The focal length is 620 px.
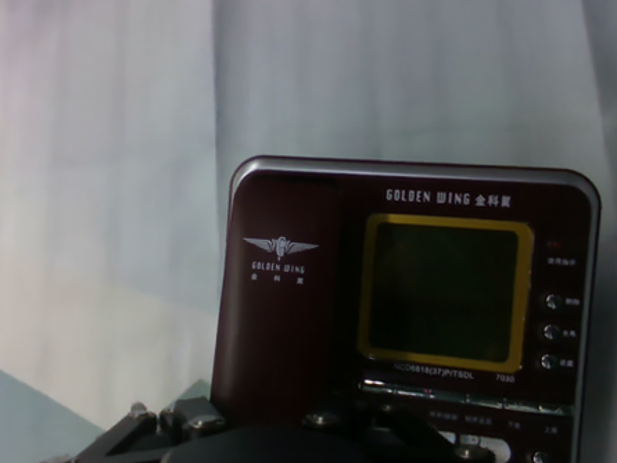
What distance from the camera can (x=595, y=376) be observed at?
32.2 cm

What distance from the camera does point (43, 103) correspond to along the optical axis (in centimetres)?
39.9

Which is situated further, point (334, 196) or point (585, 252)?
point (585, 252)

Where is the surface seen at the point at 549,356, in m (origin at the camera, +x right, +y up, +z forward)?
(0.104, -0.054, 0.278)

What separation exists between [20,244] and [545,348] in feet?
0.987

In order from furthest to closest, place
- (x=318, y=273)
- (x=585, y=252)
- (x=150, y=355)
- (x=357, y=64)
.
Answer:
(x=357, y=64) → (x=150, y=355) → (x=585, y=252) → (x=318, y=273)

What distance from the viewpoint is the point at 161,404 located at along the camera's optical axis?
345mm

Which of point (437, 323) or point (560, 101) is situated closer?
point (437, 323)

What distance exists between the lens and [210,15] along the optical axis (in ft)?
1.303

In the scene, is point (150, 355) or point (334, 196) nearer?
point (334, 196)

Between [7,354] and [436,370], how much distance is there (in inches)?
9.78

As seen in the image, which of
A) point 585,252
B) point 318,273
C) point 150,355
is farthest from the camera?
point 150,355

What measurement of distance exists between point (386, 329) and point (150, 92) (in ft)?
0.704

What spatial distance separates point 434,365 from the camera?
0.939 ft

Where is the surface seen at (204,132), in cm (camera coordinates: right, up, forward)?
(-6.4, 6.1, 37.9)

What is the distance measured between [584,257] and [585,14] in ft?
0.542

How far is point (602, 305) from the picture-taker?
12.97 inches

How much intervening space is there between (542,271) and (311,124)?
0.521 feet

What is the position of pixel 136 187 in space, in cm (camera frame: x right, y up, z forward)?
(-10.5, 2.7, 37.7)

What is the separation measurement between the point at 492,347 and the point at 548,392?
0.030m

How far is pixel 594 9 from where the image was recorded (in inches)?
14.41

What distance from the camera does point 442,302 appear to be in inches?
11.24

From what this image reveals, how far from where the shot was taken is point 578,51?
361 millimetres
